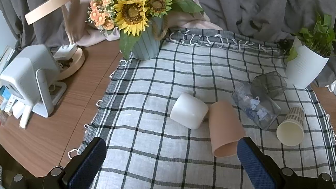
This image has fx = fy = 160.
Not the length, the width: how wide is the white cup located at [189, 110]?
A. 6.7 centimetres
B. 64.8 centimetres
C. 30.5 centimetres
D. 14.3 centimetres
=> A
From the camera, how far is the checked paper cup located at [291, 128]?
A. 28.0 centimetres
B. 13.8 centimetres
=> A
